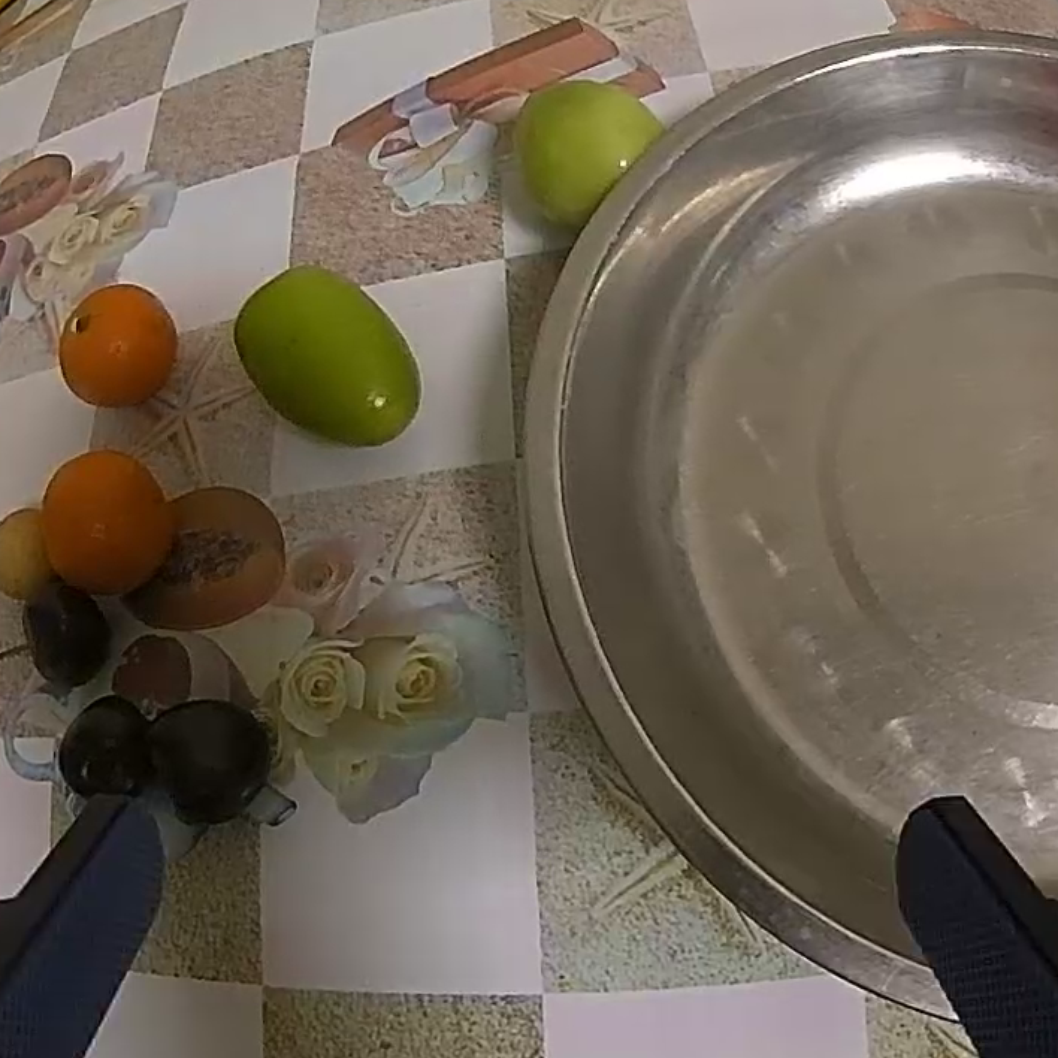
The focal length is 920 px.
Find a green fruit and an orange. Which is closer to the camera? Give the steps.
Green fruit: at (323, 353), depth ≈ 20.4 cm
Orange: at (117, 345), depth ≈ 23.2 cm
Depths: 20.4 < 23.2
Closer: green fruit
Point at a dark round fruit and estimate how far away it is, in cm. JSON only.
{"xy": [208, 750], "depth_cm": 19.0}
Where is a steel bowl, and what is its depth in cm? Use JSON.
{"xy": [988, 428], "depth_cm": 19.3}
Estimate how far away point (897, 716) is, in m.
0.178
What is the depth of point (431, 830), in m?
0.193
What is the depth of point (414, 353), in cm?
23.6
